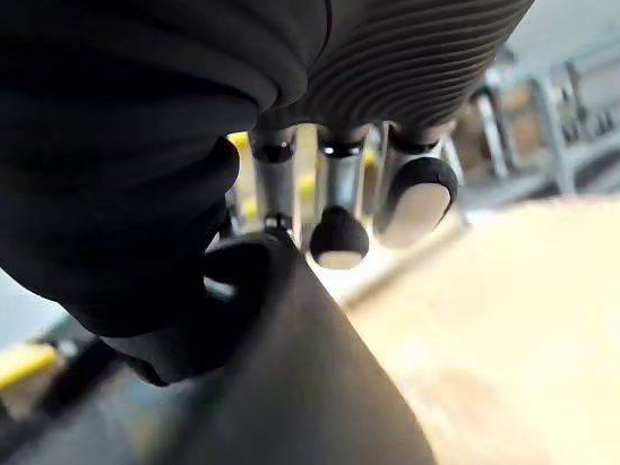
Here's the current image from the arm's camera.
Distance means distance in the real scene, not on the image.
What distance separates point x=328, y=378 from point x=439, y=130?
Just about 7.3 cm.
Locate a smooth dark housing and estimate the distance from the camera (centimeters).
x=296, y=423, 6.1 cm
Estimate the distance from the camera to point x=420, y=197.
Approximately 10.6 cm.
